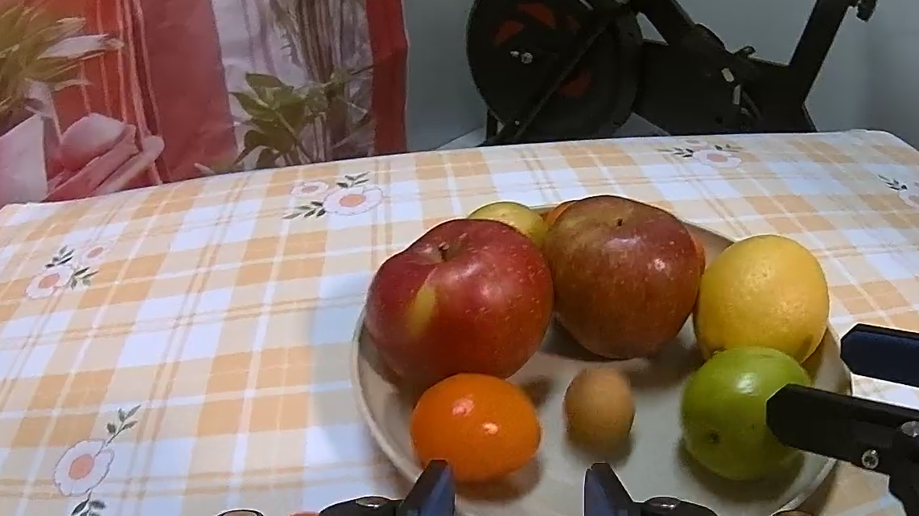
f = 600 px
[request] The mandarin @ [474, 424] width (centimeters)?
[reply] The mandarin @ [474, 424]: about 4.3 centimeters.
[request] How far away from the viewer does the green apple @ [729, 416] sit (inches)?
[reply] 7.2 inches or so.
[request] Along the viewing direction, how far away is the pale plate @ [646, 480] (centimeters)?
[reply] It's roughly 20.6 centimeters from the lens.
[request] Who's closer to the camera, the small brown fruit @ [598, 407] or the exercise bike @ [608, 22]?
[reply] The small brown fruit, I think.
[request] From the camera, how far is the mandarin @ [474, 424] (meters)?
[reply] I'd say 0.189 meters.
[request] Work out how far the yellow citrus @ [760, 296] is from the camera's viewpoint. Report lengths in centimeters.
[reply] Around 21.4 centimeters.
